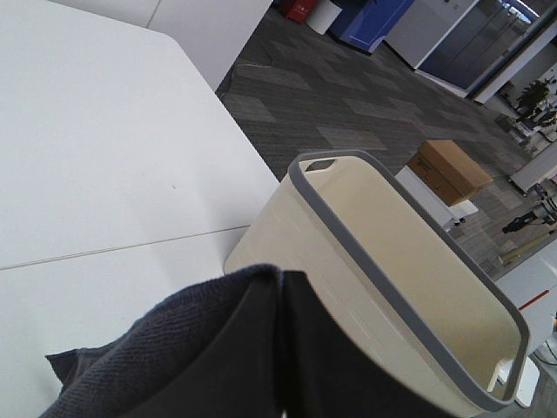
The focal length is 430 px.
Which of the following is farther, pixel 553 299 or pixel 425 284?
pixel 553 299

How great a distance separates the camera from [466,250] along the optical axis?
3193 millimetres

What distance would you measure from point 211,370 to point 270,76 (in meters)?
3.64

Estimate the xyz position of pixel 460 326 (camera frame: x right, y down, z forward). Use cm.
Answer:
(27.6, 20.4, 65.1)

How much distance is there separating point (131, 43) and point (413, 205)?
27.64 inches

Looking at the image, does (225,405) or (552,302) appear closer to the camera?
(225,405)

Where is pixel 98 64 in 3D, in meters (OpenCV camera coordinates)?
(-0.342, -0.242, 0.831)

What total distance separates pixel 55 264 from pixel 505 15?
749.2cm

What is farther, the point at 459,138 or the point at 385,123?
the point at 459,138

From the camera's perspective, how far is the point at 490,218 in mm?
4085

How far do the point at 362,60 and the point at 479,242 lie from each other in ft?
10.59

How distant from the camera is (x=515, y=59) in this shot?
6.74 m

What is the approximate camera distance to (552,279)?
70.19 inches

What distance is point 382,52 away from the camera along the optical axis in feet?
22.56

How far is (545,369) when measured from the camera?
267.5 cm

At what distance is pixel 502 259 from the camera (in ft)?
11.31

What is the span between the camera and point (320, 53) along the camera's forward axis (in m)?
4.95
